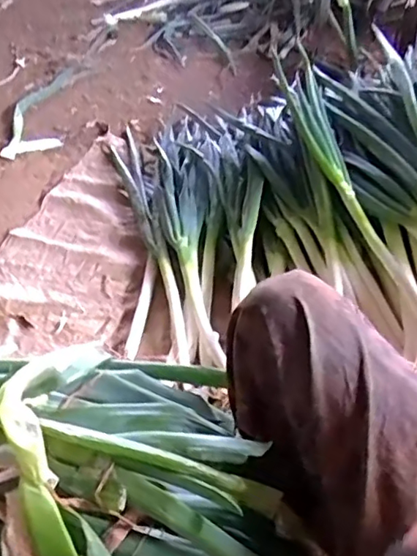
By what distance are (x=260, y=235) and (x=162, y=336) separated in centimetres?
29.1

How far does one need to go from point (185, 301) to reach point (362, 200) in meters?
0.393

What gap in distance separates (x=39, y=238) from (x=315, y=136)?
0.700m

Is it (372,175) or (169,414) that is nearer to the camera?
(169,414)

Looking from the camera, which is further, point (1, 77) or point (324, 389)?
point (1, 77)

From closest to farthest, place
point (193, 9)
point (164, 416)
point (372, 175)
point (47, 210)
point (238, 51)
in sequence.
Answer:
point (164, 416)
point (372, 175)
point (47, 210)
point (238, 51)
point (193, 9)

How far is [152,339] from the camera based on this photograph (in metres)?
1.130

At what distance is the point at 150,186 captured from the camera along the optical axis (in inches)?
57.65

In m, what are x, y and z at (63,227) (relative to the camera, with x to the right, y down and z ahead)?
(-0.359, -0.123, 1.382)

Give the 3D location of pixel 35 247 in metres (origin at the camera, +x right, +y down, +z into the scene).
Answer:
(-0.416, -0.072, 1.342)

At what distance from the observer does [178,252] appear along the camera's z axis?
46.54 inches

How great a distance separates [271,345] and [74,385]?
8.60 inches

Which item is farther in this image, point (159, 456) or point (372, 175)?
point (372, 175)

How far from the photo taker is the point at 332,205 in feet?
3.427

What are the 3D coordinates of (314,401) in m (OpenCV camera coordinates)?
(0.095, 0.111, 0.494)

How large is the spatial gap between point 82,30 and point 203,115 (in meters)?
0.986

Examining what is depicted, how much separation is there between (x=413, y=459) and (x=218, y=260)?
825mm

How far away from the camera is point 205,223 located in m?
1.246

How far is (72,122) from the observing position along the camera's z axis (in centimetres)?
178.9

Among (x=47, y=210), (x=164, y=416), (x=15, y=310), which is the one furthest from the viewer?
(x=47, y=210)

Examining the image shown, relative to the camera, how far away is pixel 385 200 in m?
0.999

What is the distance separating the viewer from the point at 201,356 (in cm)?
102.5

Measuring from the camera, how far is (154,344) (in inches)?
44.08
